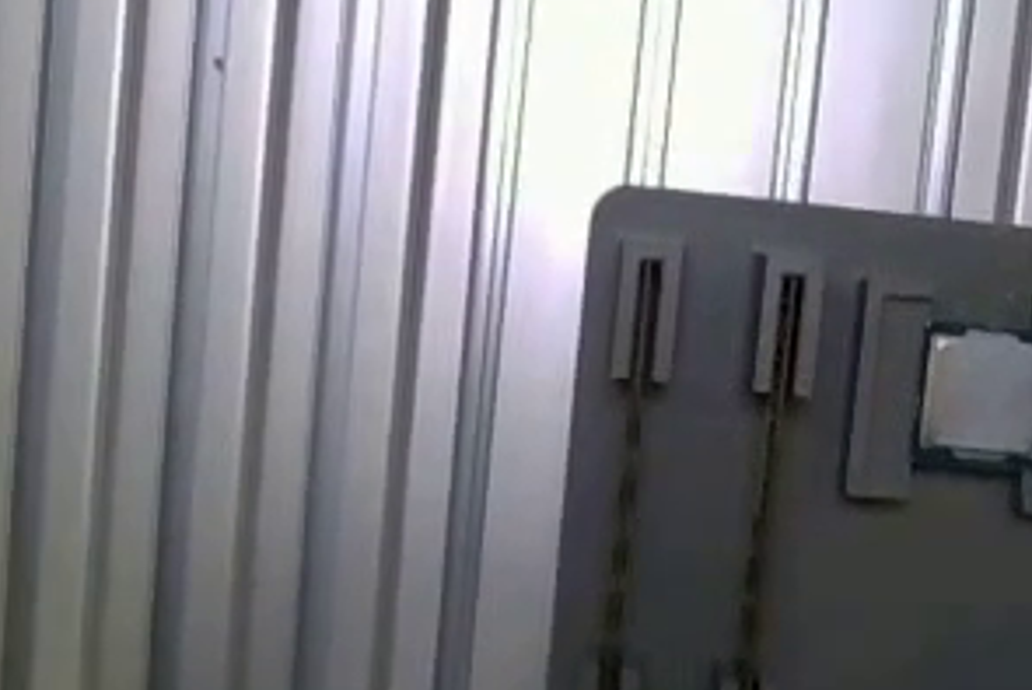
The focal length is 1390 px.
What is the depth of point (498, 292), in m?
0.371
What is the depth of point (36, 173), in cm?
36.5
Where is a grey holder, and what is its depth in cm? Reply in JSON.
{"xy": [921, 660], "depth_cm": 37.2}
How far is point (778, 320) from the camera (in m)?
0.354
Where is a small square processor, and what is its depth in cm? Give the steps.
Pixel: (988, 397)
Endpoints: (977, 465), (994, 329)
Apparent size = sqrt((994 - 977)^2 + (465 - 329)^2) = 137 px
Actual size: about 3.5 cm
Depth = focal length * actual size / apparent size = 1390 * 3.5 / 137 = 35.5 cm
